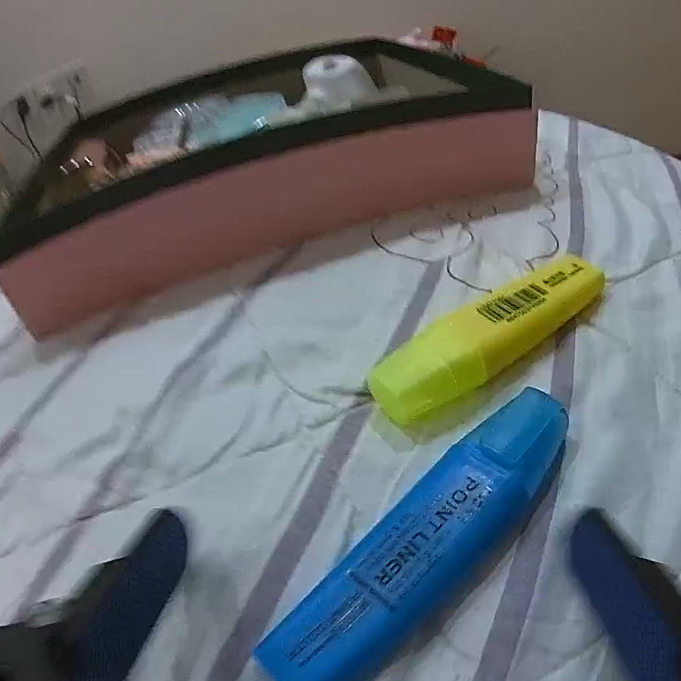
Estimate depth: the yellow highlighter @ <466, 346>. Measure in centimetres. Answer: Around 14.3 centimetres.
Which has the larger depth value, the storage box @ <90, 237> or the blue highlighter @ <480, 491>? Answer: I'd go with the storage box.
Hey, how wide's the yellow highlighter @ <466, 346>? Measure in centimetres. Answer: Maybe 2.4 centimetres.
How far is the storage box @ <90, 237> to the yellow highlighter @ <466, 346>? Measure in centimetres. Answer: Straight line: 16.4 centimetres.
